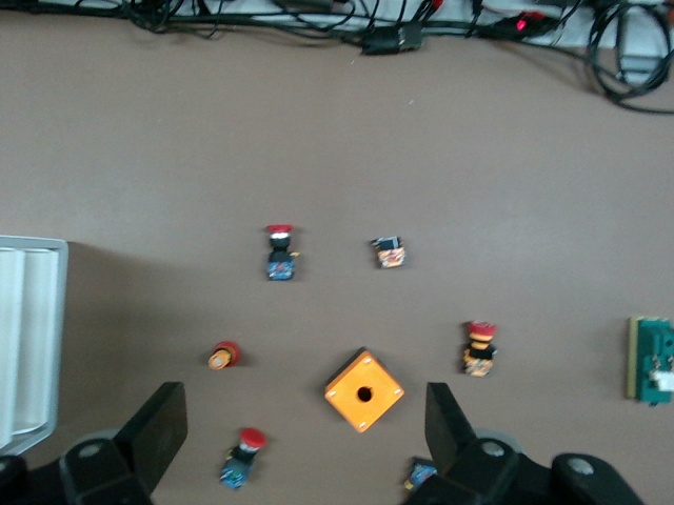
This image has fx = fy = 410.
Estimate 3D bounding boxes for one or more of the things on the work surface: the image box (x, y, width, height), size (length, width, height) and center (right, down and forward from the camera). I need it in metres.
1. small toy figure: [209, 341, 31, 29]; [0.031, 0.029, 0.045]; [-0.158, 0.146, 0.576] m
2. small toy figure: [220, 428, 46, 61]; [0.081, 0.039, 0.027]; [-0.136, 0.295, 0.584] m
3. small toy figure: [463, 321, 34, 56]; [0.076, 0.040, 0.030]; [0.205, 0.138, 0.586] m

